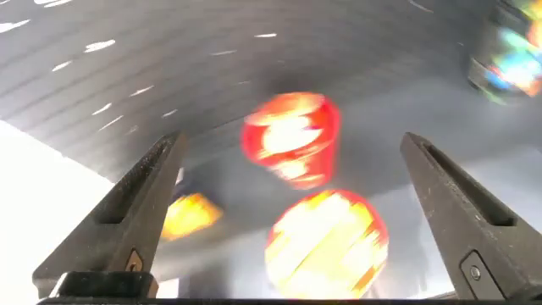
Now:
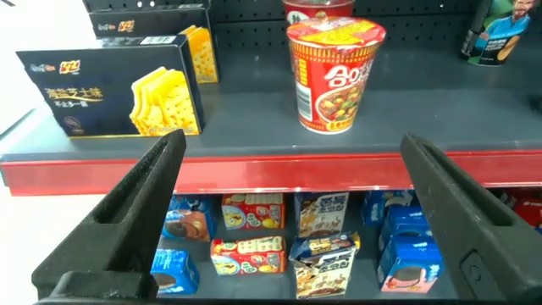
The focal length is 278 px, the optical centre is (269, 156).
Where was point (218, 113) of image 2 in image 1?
[234, 274]
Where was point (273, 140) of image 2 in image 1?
out of view
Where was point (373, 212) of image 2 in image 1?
hidden
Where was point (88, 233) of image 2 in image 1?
on the gripper
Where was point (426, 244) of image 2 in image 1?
hidden
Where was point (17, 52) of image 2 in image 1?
out of view
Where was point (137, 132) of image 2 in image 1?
out of view
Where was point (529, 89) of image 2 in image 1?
out of view
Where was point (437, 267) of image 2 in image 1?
hidden
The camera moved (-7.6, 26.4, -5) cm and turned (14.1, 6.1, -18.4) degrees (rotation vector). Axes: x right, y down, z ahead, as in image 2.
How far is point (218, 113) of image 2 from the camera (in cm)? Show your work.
Same point in image 1: (234, 274)
Lens distortion: small
With the camera's turn undone = (234, 274) rotated by (-14.1, -6.1, 18.4) degrees = (142, 343)
Disparity in y = 343 - 113 = 230 px
Pixels from centre = 343 - 156 = 187 px
Depth = (focal length · move down - pixels from centre · move ahead) / disparity = (278 · 26.4 - 187 · (-5)) / 230 = (7339.2 - (-935)) / 230 = 8274.2 / 230 = 36.0 cm
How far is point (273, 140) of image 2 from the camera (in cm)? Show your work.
Same point in image 1: out of view, so can't triangulate
Depth ≈ 30.6 cm
